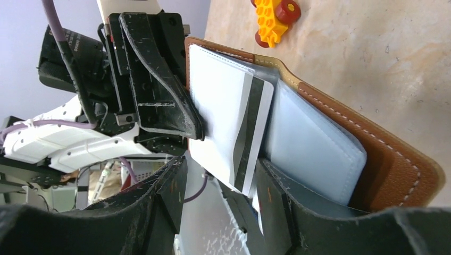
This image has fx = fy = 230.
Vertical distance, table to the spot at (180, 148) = 3.3 inches
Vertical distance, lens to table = 6.9 inches
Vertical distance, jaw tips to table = 4.7 inches
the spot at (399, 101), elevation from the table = 0.0 inches
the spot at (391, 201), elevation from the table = 3.5 inches
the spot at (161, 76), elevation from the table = 6.1 inches
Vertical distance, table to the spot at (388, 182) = 3.6 inches
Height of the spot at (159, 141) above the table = 4.8 inches
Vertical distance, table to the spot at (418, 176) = 3.5 inches
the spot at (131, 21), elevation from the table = 7.1 inches
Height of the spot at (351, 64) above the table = 0.0 inches
